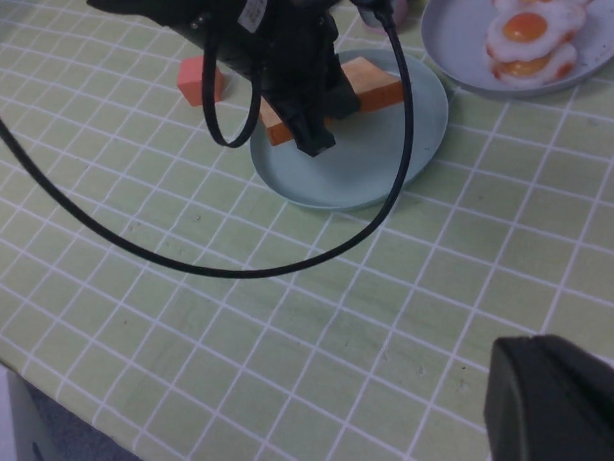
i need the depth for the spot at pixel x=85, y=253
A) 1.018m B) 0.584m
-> B) 0.584m
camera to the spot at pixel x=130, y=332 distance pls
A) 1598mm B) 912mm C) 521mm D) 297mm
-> C) 521mm
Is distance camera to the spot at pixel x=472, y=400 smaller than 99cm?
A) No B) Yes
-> B) Yes
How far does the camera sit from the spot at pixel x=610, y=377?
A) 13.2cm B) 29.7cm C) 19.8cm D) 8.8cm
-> D) 8.8cm
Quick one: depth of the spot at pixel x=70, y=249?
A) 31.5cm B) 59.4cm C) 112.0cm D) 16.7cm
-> B) 59.4cm
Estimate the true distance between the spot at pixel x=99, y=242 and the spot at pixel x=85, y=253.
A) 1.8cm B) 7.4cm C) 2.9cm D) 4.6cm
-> A) 1.8cm
